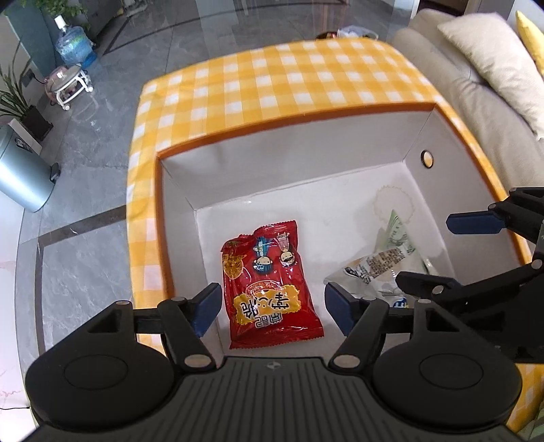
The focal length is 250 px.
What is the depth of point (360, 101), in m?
0.356
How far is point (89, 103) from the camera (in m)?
1.041
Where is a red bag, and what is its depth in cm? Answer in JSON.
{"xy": [267, 293], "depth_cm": 22.7}
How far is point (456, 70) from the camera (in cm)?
45.2
